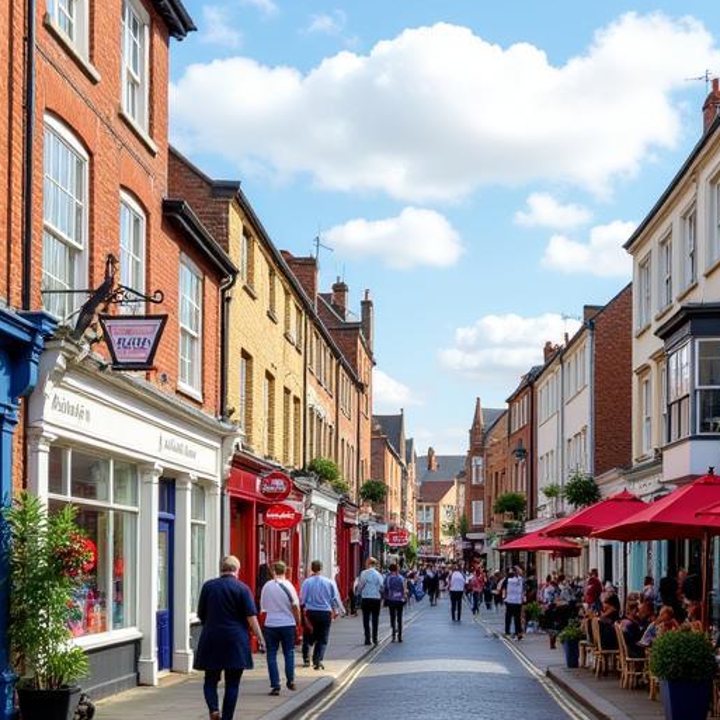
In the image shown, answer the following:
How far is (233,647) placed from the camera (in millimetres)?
13309

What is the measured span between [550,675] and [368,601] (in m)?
8.06

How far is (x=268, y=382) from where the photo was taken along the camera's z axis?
32.6 m

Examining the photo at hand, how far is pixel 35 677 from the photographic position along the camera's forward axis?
13.8m

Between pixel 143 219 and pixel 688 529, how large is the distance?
8.66 metres

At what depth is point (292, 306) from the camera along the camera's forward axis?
37.6 m

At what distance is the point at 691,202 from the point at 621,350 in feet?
56.6

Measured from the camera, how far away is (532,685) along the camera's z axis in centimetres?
2107

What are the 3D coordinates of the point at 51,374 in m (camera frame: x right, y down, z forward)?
(-3.24, 0.16, 14.96)

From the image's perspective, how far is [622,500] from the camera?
21783mm

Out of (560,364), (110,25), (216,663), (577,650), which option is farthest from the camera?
(560,364)

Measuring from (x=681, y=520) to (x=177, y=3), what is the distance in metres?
10.7

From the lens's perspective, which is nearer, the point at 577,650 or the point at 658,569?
the point at 577,650

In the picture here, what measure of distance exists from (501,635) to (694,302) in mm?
12726

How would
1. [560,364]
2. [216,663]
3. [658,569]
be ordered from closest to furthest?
[216,663] → [658,569] → [560,364]

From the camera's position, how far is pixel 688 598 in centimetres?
2620

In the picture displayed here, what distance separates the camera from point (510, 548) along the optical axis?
1144 inches

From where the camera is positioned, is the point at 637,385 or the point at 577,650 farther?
the point at 637,385

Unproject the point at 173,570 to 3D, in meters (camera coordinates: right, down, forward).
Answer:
(-2.90, 3.29, 21.82)

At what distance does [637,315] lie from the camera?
122 ft

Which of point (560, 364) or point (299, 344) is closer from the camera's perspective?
point (299, 344)

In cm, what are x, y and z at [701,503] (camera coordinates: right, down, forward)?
(406, 170, 1632)

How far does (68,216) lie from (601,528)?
8324mm
